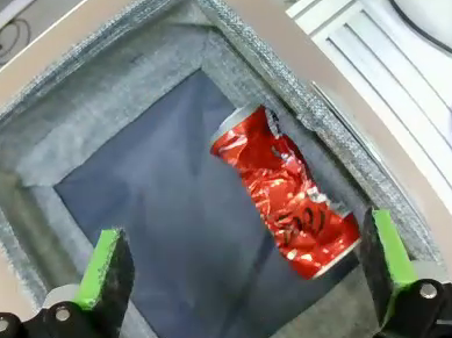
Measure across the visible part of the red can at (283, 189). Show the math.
Real size ≈ 4.3 cm
Edges: (257, 210), (307, 170)
Size in pixels = √((307 − 257)² + (210 − 170)²) = 64 px
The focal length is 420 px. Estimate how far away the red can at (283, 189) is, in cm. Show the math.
Depth = focal length × real size / size in pixels = 420 × 4.3 / 64 = 28.2 cm
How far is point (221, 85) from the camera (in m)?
0.335
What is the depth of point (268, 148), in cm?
28.0
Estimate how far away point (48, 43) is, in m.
0.399
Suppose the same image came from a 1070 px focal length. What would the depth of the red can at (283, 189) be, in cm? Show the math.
Depth = focal length × real size / size in pixels = 1070 × 4.3 / 64 = 71.9 cm
